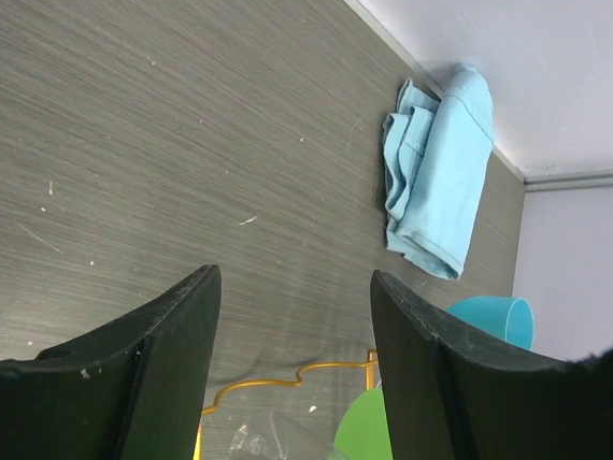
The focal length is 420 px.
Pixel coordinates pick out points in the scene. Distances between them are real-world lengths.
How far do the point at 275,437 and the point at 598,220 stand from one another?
0.794m

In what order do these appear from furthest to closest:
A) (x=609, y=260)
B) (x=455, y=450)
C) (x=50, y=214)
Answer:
(x=609, y=260), (x=50, y=214), (x=455, y=450)

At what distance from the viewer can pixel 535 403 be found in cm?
4.9

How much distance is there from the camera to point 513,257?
89.8 centimetres

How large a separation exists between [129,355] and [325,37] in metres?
0.530

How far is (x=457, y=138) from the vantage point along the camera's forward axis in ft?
2.039

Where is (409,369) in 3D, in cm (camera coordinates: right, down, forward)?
(2.4, 3.2, 9.8)

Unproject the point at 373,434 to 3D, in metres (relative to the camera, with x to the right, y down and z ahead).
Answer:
(0.043, 0.132, 0.271)

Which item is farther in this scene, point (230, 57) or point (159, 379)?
point (230, 57)

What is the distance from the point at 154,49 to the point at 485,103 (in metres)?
0.508

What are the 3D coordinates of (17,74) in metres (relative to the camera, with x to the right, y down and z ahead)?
(-0.217, -0.117, 0.309)

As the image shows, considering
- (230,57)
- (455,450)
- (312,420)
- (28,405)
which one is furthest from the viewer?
(312,420)

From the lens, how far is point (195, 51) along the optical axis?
407mm

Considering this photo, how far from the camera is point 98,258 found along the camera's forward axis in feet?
1.135

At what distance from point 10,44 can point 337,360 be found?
459 millimetres

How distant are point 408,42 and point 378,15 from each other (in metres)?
0.072

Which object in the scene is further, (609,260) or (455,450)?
(609,260)

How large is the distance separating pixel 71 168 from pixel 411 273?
48.2 cm

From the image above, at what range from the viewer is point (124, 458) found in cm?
7.1

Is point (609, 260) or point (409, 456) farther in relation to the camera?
point (609, 260)

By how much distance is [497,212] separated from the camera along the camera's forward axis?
2.773 ft

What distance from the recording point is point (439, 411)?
77 millimetres

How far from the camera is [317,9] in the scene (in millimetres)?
520
